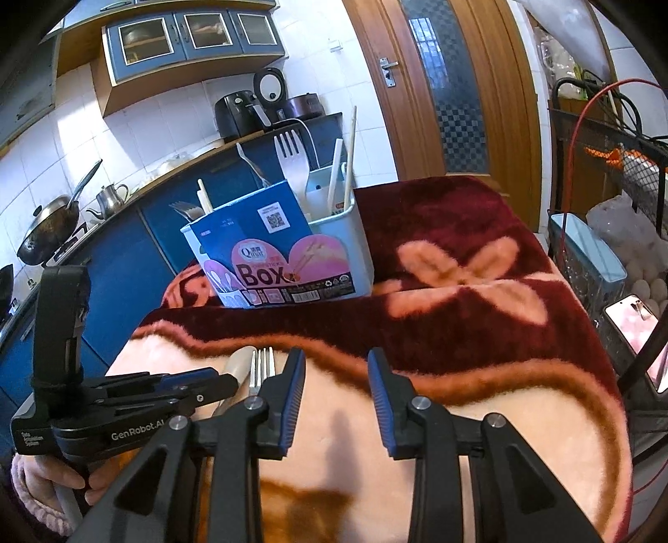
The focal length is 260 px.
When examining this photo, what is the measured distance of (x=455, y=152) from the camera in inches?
44.29

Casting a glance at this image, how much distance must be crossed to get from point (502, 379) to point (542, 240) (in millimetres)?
1438

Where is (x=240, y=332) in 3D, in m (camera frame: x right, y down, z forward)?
(-0.096, 0.044, 0.247)

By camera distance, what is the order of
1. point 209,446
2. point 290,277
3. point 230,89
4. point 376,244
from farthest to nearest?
point 230,89 → point 376,244 → point 290,277 → point 209,446

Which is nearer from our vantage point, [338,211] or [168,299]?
[338,211]

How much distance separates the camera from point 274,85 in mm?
1188

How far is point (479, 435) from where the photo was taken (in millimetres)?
62

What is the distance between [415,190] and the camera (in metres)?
0.413

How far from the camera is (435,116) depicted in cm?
103.5

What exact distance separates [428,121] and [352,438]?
4.723 feet

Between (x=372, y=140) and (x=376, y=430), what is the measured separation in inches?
60.92

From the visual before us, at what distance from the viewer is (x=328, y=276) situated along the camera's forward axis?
0.232 meters

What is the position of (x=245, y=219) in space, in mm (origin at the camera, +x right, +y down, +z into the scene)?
(-75, -60, 202)

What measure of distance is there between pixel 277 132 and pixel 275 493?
1.188m

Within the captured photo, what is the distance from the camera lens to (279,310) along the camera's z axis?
257mm

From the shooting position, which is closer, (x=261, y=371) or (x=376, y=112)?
(x=261, y=371)

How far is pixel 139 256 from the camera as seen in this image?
1.971ft

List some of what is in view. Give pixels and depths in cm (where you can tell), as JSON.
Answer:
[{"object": "wooden door", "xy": [438, 83], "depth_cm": 89.9}, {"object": "wire rack", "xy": [606, 175]}, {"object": "phone", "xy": [634, 321]}, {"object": "blue tub", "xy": [584, 255]}]
